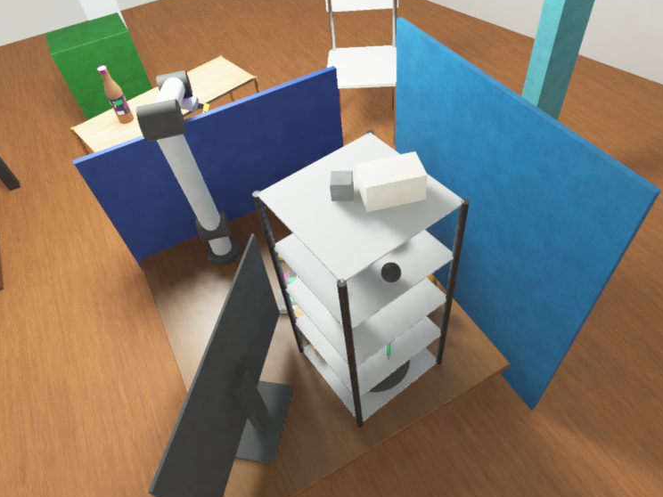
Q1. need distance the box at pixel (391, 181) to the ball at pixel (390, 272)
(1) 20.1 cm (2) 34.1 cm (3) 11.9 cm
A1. (1) 20.1 cm

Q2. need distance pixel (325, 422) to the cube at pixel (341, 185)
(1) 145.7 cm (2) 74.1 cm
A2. (2) 74.1 cm

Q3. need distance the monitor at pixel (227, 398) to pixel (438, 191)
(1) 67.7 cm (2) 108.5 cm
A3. (1) 67.7 cm

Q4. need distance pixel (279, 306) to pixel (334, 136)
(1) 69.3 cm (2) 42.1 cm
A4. (1) 69.3 cm

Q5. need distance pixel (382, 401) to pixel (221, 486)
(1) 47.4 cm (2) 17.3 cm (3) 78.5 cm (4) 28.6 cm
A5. (1) 47.4 cm

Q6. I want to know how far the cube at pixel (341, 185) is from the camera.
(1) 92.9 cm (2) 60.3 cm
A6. (1) 92.9 cm

